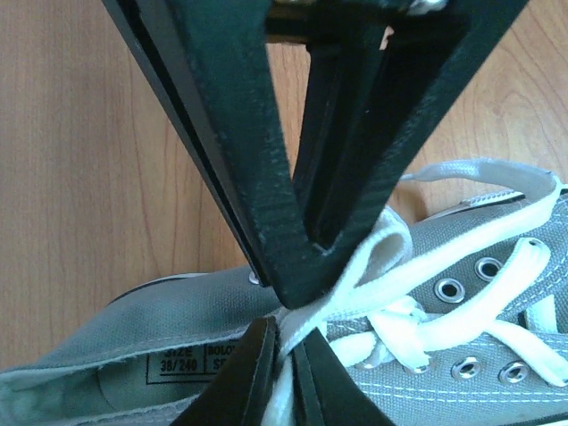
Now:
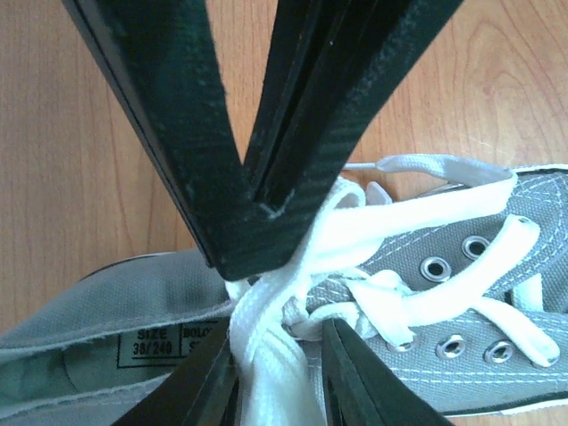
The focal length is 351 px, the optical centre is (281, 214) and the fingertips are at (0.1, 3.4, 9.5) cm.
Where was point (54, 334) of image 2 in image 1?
[92, 354]
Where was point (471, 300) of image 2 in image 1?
[484, 324]
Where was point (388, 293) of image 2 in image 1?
[405, 320]
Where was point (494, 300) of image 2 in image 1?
[507, 323]
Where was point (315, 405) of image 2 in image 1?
out of view
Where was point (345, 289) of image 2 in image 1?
[363, 318]
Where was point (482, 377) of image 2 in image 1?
[497, 396]
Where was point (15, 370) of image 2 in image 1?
[57, 387]
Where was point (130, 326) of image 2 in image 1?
[160, 346]
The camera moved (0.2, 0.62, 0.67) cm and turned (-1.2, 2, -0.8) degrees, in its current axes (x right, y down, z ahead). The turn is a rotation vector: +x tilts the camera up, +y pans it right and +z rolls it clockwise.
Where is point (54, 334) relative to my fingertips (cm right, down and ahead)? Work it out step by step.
Match in image 1: (92, 354)
Lens distortion: small
Corrected for the turn = (92, 354) rotated by (1.2, -2, 0.8) degrees = (76, 345)
Parallax in x = 76 - 54 = 22 px
Pixels from centre = 76 - 281 = -205 px
Depth = (focal length * move right - pixels from centre * move ahead) / parallax = (351 * 0.2 - (-205) * 0.67) / 22 = (70.2 - (-137.35)) / 22 = 207.55 / 22 = 9.4 cm
Right of the camera = (x - centre x) * depth / focal length = (54 - 281) * 9.4 / 351 = -6.1 cm
Down from the camera = (y - centre y) * depth / focal length = (334 - 214) * 9.4 / 351 = 3.2 cm
From the fingertips = (right, down, depth) - fingertips = (-6.1, 3.2, 9.4) - (0.1, 3.4, 9.5) = (-6.2, -0.2, -0.1) cm
Between the fingers? no
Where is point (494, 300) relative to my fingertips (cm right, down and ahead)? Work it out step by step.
Match in image 1: (507, 323)
Lens distortion: small
Corrected for the turn = (507, 323) rotated by (1.2, -2, 0.8) degrees = (487, 316)
Parallax in y = 316 - 300 = 16 px
Pixels from centre = 316 - 214 = 102 px
Depth = (focal length * move down - pixels from centre * move ahead) / parallax = (351 * 0.62 - 102 * 0.67) / 16 = (217.62 - 68.34) / 16 = 149.28 / 16 = 9.3 cm
Right of the camera = (x - centre x) * depth / focal length = (494 - 281) * 9.3 / 351 = 5.6 cm
Down from the camera = (y - centre y) * depth / focal length = (300 - 214) * 9.3 / 351 = 2.3 cm
From the fingertips = (right, down, depth) - fingertips = (5.6, 2.3, 9.3) - (0.1, 3.4, 9.5) = (5.5, -1.1, -0.2) cm
Between the fingers? no
